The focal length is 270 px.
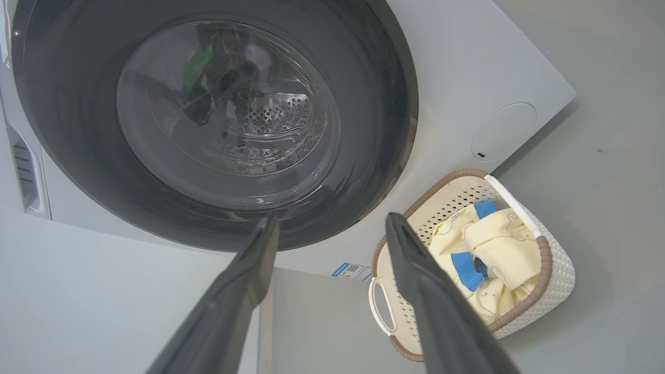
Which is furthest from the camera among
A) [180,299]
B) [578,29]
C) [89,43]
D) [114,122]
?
[180,299]

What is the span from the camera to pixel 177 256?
3.866 feet

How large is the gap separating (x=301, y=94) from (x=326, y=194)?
158 millimetres

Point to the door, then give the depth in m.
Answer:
(219, 112), 0.393 m

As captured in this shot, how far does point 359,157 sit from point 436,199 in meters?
0.18

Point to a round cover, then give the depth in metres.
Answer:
(503, 132), 0.433 metres

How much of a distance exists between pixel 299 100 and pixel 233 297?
1.172ft

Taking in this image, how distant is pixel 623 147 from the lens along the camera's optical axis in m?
0.36

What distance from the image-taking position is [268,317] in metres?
1.24

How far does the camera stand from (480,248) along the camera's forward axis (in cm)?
39.9

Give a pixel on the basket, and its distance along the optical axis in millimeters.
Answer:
[545, 252], 286 millimeters

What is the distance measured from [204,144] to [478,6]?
1.347ft

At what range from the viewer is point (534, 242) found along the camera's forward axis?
1.183ft

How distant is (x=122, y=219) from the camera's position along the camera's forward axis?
1.386ft

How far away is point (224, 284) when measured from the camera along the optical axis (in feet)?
0.24

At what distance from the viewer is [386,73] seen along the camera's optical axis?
302 mm

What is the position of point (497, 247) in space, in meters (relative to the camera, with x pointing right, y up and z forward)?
(0.232, -0.084, 0.377)

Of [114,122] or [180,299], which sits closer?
[114,122]

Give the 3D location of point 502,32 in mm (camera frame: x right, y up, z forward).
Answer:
(211, 192, 326)

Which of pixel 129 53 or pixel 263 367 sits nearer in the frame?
pixel 129 53
